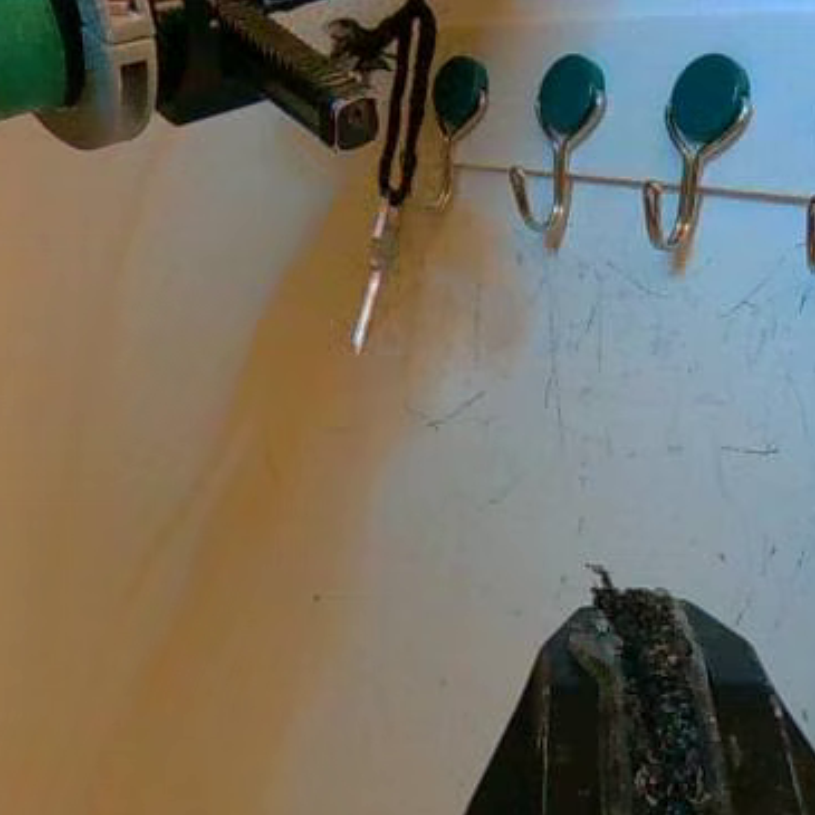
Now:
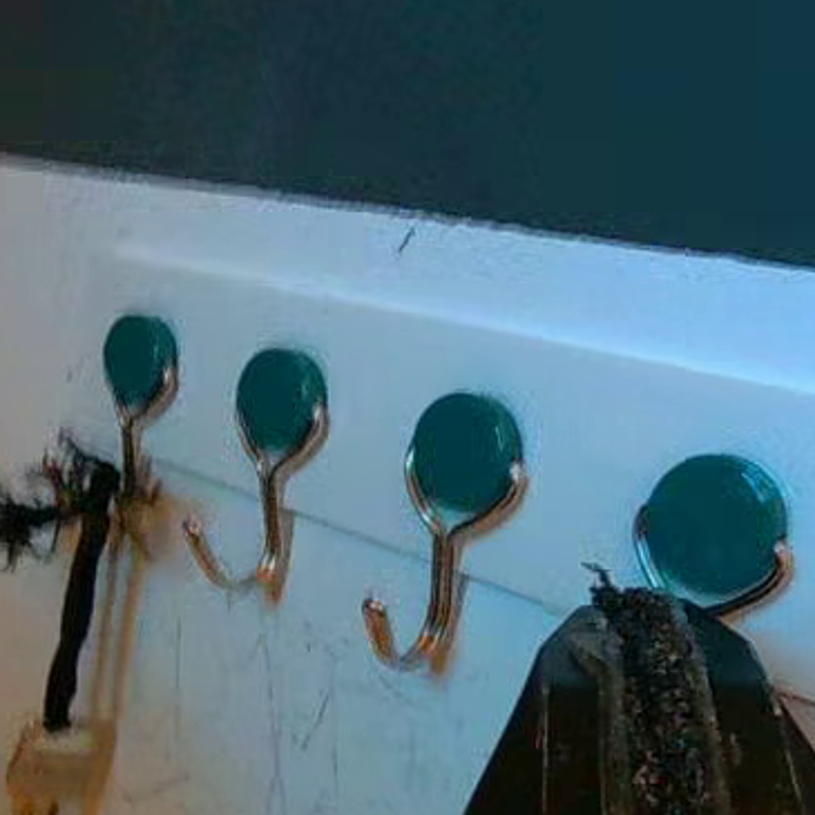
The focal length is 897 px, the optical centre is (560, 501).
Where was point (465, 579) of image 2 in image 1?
[703, 192]
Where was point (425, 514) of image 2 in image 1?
[678, 146]
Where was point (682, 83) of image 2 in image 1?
out of view
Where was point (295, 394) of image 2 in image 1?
[583, 87]
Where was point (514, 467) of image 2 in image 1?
[743, 100]
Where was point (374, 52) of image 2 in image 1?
out of view
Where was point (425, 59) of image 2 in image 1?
out of view
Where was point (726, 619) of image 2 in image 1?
out of view
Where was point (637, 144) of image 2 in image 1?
out of view
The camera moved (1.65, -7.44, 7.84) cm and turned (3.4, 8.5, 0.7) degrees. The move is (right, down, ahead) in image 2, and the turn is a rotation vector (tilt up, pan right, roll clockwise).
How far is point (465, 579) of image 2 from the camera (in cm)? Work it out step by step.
Same point in image 1: (703, 192)
Lens distortion: small
Corrected for the turn = (703, 192) rotated by (-3.4, -8.5, -0.7) degrees = (564, 253)
Disparity in y = 253 - 579 = -326 px
Pixels from centre = 253 - 501 = -248 px
Depth = (focal length × move down - pixels from centre × move ahead) / disparity = (897 × (-7.44) - (-248) × 7.84) / (-326) = (-6673.68 - (-1944.32)) / (-326) = -4729.36 / (-326) = 14.5 cm
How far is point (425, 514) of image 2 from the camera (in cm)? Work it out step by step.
Same point in image 1: (678, 146)
Lens distortion: small
Corrected for the turn = (678, 146) rotated by (-3.4, -8.5, -0.7) degrees = (539, 208)
Disparity in y = 208 - 514 = -306 px
Pixels from centre = 208 - 501 = -293 px
Depth = (focal length × move down - pixels from centre × move ahead) / disparity = (897 × (-7.44) - (-293) × 7.84) / (-306) = (-6673.68 - (-2297.12)) / (-306) = -4376.56 / (-306) = 14.3 cm
